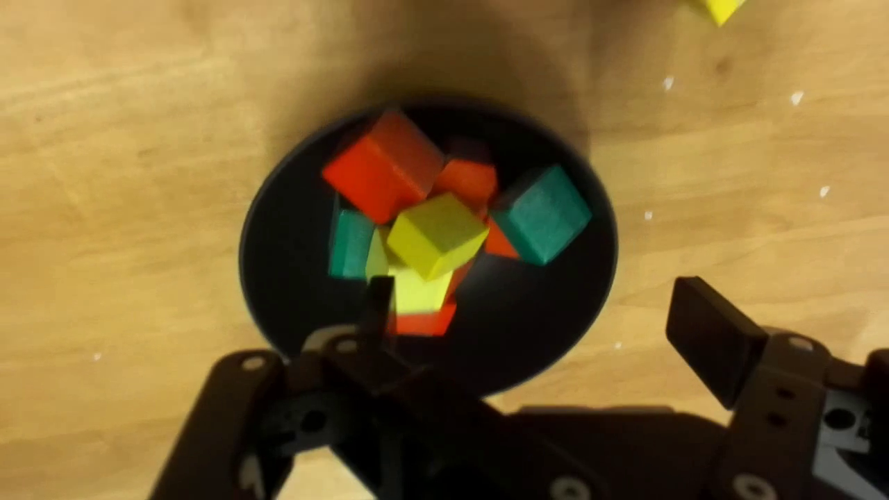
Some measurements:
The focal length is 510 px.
Operator: Assess: is the yellow block @ (438, 235) too wide for a finger spread of 2 cm? Reply YES or NO.
Robot: YES
Operator: Left or right: which way does the red block @ (385, 168) travel to reach the bowl @ (535, 317) in this shot?
Robot: right
Operator: To reach the teal block @ (545, 215), which way would the red block @ (385, 168) need to slide across the image, right or left?
Robot: right
Operator: Should the bowl @ (535, 317) go down or up in the frame in order to reach the teal block @ (545, 215)?
Robot: up
Operator: Where the yellow block @ (438, 235) currently is, that's where the red block @ (385, 168) should go; what's the move in the camera's left/right, up/down and forward/back directions? [cm]
Robot: 2.2 cm right / 2.8 cm down / 0.6 cm forward
